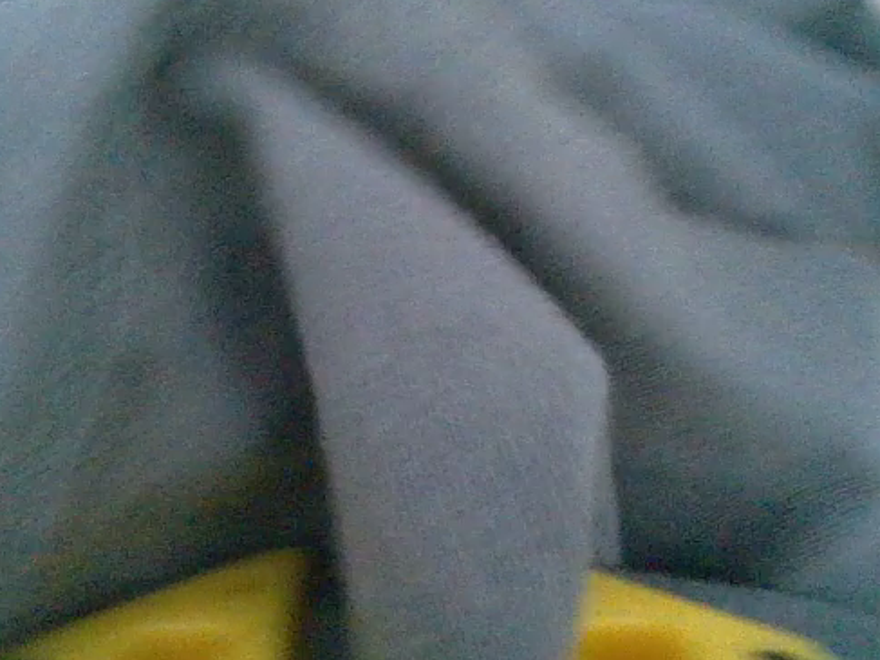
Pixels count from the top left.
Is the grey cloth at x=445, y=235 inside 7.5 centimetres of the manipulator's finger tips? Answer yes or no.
Yes.
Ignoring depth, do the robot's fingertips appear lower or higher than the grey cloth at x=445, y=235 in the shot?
Lower.
